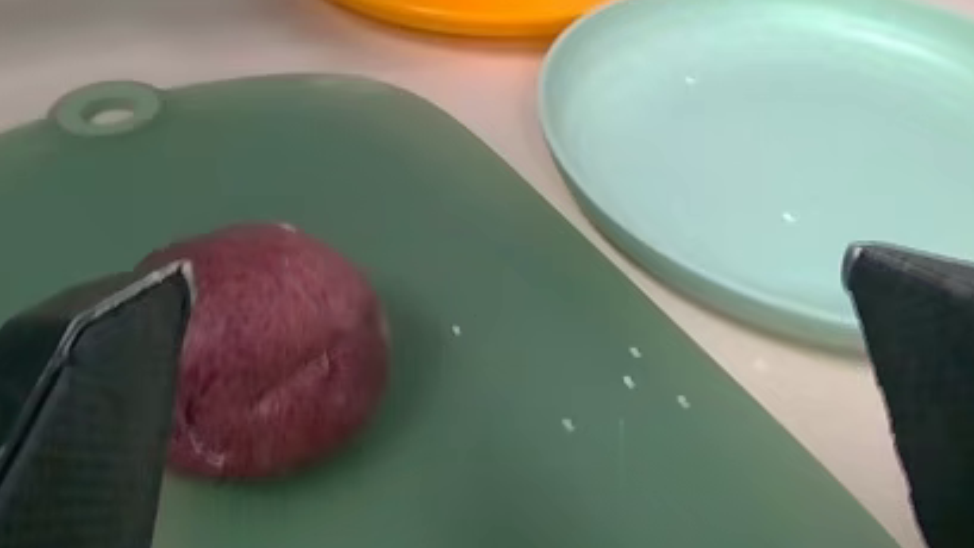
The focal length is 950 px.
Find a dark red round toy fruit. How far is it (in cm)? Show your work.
Location: (286, 346)
Opposite edges: (256, 226), (288, 469)
Span in pixels = √((288 - 256)² + (469 - 226)²) = 245 px
Actual span ≈ 5.1 cm
Distance = focal length × actual span / span in pixels = 950 × 5.1 / 245 = 19.8 cm
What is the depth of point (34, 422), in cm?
6.5
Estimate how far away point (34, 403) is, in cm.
6.6
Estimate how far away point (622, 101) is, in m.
0.33
